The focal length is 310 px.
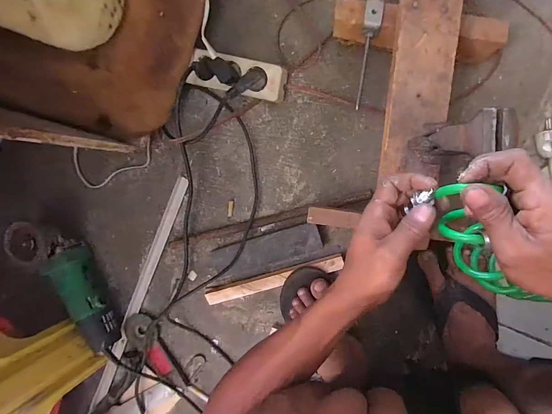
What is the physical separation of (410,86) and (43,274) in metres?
0.67

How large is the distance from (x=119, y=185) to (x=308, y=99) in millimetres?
394

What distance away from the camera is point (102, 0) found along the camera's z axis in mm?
429

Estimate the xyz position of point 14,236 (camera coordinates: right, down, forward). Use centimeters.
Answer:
(-43.7, 5.0, 58.1)

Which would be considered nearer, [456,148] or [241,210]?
[456,148]

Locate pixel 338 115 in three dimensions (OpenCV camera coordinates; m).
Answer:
(0.111, -0.160, 0.532)

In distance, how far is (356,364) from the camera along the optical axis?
520mm

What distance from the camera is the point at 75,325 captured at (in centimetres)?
61.5

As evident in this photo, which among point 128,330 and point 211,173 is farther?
point 128,330

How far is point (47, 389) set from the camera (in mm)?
561

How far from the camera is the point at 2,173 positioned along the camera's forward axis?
0.75 m

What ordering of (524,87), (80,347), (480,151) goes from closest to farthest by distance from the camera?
(480,151)
(524,87)
(80,347)

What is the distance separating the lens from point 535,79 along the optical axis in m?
0.46

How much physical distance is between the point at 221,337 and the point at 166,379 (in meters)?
0.14

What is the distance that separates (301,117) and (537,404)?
1.623ft

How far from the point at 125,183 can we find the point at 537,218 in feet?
2.09

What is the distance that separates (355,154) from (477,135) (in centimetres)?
22.5

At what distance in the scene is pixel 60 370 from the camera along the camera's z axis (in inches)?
22.84

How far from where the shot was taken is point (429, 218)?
271 millimetres

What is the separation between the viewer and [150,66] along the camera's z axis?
49.7cm

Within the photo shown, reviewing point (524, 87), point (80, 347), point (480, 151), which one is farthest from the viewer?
point (80, 347)

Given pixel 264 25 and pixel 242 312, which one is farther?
pixel 242 312

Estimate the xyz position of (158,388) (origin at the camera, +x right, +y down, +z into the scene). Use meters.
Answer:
(-0.228, 0.359, 0.647)
